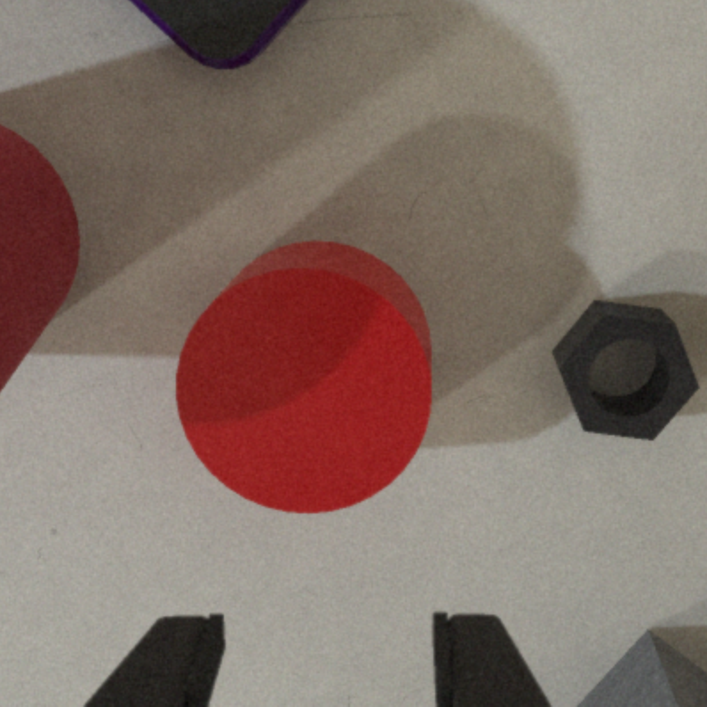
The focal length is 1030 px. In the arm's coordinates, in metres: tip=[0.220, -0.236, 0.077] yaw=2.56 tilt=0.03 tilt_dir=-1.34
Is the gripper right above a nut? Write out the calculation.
Nut: pixel (643, 402)
Spot straight below the gripper: (363, 434)
Gap right in the picture ≈ 0.058 m
Gap up in the picture ≈ -0.001 m
Picture right, in the arm's axes = (cos(yaw), sin(yaw)) = (cos(2.56), sin(2.56)) = (-0.836, 0.549)
Picture up, in the arm's axes = (-sin(yaw), cos(yaw)) = (-0.549, -0.836)
Move = gap right × picture right + gap up × picture up = 0.058 × (-0.836, 0.549) + (-0.001) × (-0.549, -0.836) = (-0.048, 0.033) m
New position = tip + move = (0.220, -0.236) + (-0.048, 0.033) = (0.172, -0.203) m
Length of the move = √((-0.048)² + 0.033²) = 0.058 m
Lined up (within 0.02 m)? 0.058 ≥ 0.02, so no
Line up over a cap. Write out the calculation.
Cap: pixel (308, 379)
Spot straight below the gripper: (363, 434)
Gap right in the picture ≈ -0.011 m
Gap up in the picture ≈ 0.011 m
Picture right, in the arm's axes = (cos(yaw), sin(yaw)) = (cos(2.56), sin(2.56)) = (-0.836, 0.549)
Picture up, in the arm's axes = (-sin(yaw), cos(yaw)) = (-0.549, -0.836)
Move = gap right × picture right + gap up × picture up = -0.011 × (-0.836, 0.549) + 0.011 × (-0.549, -0.836) = (0.003, -0.015) m
New position = tip + move = (0.220, -0.236) + (0.003, -0.015) = (0.223, -0.251) m
Length of the move = √(0.003² + (-0.015)²) = 0.015 m
Lined up before moving (within 0.02 m)? 0.015 < 0.02, so yes
